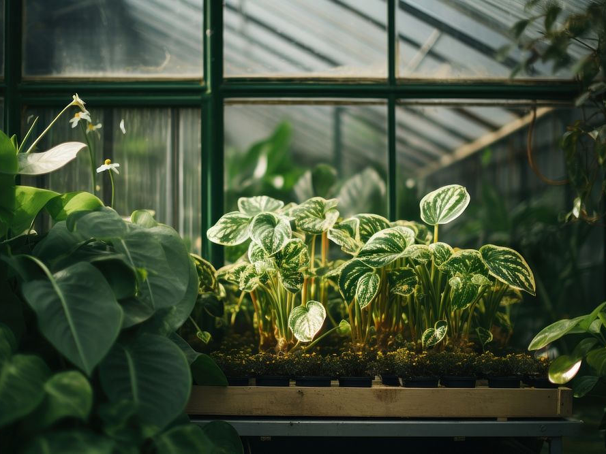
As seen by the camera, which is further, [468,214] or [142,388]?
[468,214]

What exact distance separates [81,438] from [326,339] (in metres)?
1.40

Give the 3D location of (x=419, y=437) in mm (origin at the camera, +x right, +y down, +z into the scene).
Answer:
(498, 900, 2322)

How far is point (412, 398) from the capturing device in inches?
82.9

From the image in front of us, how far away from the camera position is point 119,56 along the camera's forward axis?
2851mm

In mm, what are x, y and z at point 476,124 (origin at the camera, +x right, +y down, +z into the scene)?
(913, -539, 2868)

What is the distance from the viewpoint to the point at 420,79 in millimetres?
2868

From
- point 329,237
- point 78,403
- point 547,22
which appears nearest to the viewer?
point 78,403

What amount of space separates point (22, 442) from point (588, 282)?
2676mm

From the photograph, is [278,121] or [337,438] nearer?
[337,438]

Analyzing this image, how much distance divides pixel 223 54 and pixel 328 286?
1.35 m

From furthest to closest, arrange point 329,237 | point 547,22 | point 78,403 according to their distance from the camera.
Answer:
1. point 547,22
2. point 329,237
3. point 78,403

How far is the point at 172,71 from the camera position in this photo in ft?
9.40

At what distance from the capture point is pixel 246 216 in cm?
237

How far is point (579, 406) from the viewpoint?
9.36 feet

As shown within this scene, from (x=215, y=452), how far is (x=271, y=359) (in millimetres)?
521

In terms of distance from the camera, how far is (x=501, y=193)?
2.86 meters

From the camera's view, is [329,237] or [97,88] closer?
[329,237]

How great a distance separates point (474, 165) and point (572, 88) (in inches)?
26.0

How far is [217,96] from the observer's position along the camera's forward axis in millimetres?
2837

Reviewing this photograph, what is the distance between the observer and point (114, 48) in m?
2.85

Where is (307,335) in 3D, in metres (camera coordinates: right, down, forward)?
(0.02, 0.42, 2.09)

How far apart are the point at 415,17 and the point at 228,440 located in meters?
2.26
